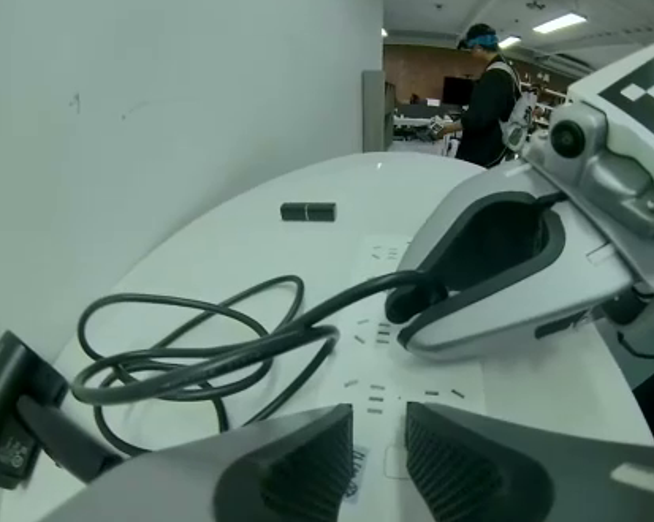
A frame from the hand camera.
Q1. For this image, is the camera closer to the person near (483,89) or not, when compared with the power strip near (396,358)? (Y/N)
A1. N

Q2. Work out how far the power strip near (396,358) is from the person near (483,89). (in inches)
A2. 70.5 in

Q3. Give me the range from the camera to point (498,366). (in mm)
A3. 125 mm

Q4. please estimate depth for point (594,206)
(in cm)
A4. 6.3 cm

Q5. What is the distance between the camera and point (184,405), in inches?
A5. 5.5 in

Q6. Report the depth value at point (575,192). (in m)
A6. 0.070 m

